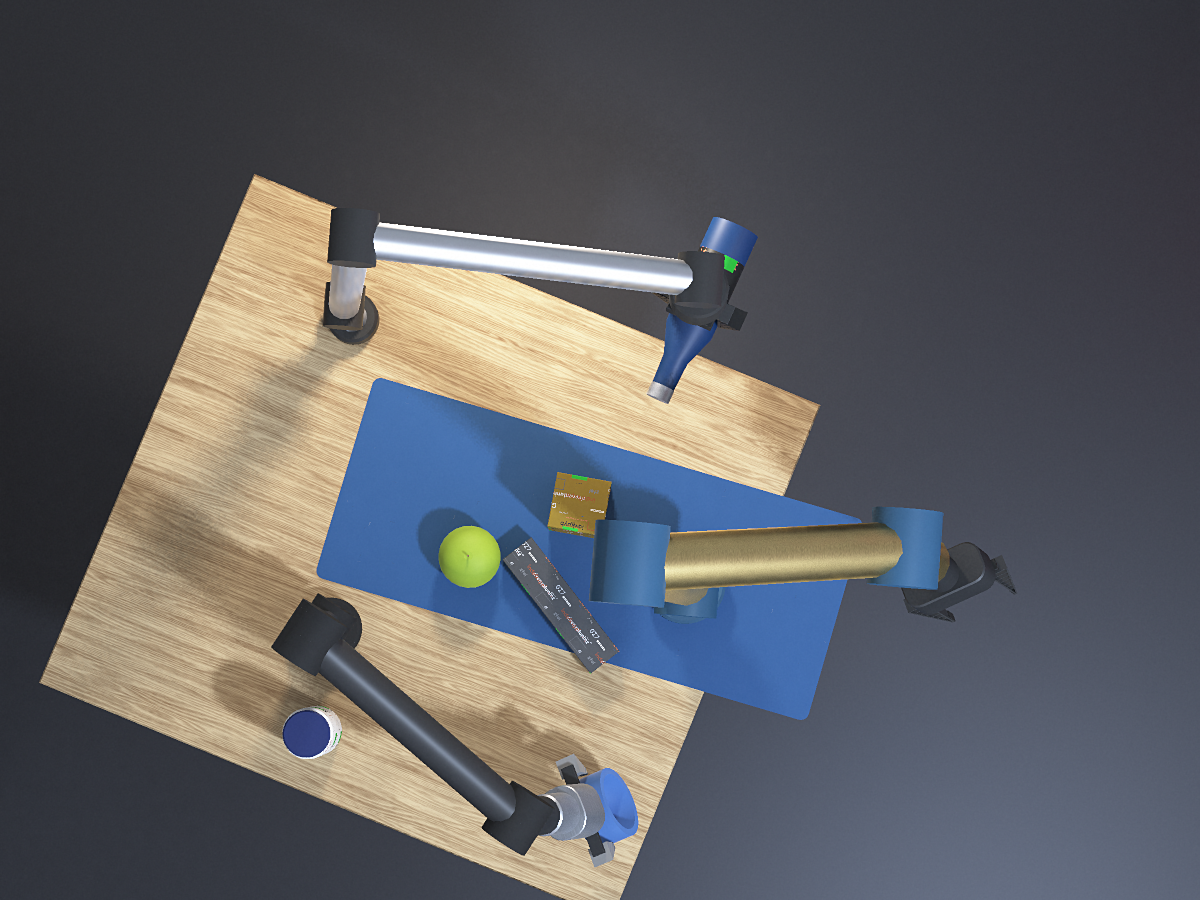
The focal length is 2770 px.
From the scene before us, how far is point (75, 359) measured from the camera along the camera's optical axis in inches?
177.90

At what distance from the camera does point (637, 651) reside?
370.8cm

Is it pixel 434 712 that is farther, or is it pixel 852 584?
pixel 852 584

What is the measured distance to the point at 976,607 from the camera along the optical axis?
4.494m

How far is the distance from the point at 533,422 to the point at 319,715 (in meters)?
0.496

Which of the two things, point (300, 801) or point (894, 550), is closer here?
point (894, 550)

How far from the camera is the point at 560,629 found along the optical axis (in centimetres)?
367.2

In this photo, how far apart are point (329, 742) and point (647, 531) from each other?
78.8 cm

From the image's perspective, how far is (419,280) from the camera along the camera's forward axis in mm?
3742

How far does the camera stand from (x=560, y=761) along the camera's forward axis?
354.8 centimetres

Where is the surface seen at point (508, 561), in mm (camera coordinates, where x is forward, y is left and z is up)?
(3678, 121, -148)

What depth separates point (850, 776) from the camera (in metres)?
4.475

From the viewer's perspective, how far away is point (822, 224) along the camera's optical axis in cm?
453.7

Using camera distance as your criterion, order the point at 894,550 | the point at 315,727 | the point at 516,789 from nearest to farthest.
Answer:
the point at 894,550, the point at 516,789, the point at 315,727

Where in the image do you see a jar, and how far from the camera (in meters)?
[311, 732], 3.551 meters

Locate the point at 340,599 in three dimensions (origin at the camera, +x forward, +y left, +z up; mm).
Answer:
(3681, 345, -199)

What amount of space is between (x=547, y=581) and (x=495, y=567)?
0.073m

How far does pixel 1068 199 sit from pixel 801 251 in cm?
44.6
